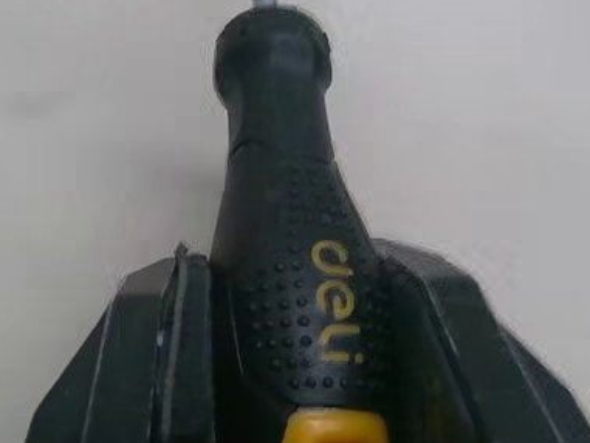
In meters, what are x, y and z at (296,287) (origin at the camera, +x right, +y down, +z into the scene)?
(0.000, 0.008, 0.074)

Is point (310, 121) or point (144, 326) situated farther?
point (310, 121)

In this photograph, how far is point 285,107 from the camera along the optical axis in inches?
3.68

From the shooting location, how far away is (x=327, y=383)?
0.07 meters

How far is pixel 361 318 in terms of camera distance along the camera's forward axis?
74 millimetres

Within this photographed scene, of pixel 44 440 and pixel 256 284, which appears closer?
pixel 44 440

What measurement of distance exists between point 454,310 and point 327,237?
0.73 inches

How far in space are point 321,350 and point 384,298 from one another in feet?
0.04

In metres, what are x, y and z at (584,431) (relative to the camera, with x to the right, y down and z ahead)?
(0.028, 0.020, 0.060)

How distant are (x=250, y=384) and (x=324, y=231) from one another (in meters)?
0.02

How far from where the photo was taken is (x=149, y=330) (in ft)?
0.21

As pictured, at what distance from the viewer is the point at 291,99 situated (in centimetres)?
9.5

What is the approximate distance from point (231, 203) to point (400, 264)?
0.03 meters

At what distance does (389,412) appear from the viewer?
71 mm

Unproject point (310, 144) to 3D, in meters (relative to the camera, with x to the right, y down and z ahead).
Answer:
(0.002, -0.011, 0.090)

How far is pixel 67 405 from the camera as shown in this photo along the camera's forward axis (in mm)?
57

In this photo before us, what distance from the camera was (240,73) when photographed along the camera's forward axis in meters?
0.10

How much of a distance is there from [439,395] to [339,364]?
12 mm

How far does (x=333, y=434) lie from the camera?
66mm

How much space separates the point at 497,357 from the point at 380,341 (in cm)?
1.5
